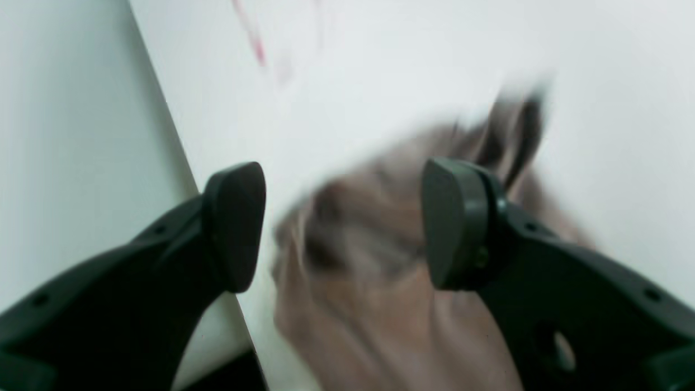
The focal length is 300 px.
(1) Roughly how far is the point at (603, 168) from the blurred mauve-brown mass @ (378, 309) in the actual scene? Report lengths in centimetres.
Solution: 17
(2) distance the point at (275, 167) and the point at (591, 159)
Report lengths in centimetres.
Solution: 23
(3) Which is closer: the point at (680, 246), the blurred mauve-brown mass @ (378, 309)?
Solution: point at (680, 246)
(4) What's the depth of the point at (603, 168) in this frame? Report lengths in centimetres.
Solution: 16
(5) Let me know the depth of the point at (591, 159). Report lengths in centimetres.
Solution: 16
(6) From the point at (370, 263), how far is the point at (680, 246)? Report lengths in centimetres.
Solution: 18
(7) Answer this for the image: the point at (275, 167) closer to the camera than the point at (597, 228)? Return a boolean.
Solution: False
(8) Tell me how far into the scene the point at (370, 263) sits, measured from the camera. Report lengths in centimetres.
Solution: 24
